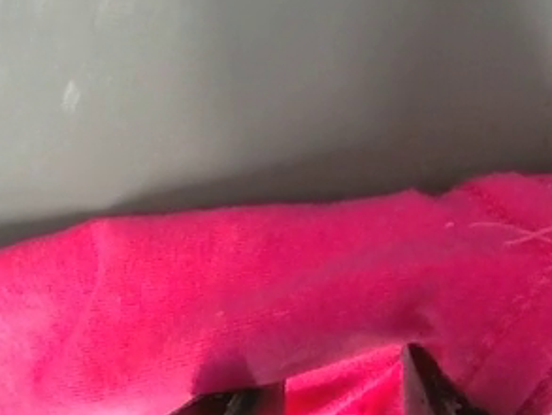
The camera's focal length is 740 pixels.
Q: Please report the distance between the lens and pixel 505,366. No need to be exact.
A: ~11 cm.
Q: Next, the distance between pixel 505,366 and pixel 541,195. No need to be exact.
A: ~3 cm.
Q: Check if pixel 394,76 is closer to camera than pixel 31,300. (yes/no)
A: Yes.
